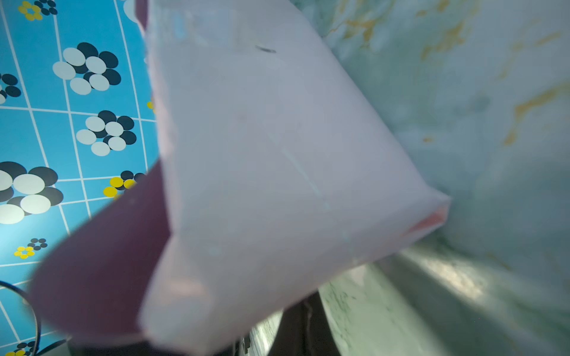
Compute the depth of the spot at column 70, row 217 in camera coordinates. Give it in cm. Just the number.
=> 51.9
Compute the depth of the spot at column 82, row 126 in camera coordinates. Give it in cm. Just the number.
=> 49.0
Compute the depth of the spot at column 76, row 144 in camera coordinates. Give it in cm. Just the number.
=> 49.2
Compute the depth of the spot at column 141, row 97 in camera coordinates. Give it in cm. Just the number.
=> 53.3
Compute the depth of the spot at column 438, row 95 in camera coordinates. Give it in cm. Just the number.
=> 6.6
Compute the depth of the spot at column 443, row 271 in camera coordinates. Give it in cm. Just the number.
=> 7.1
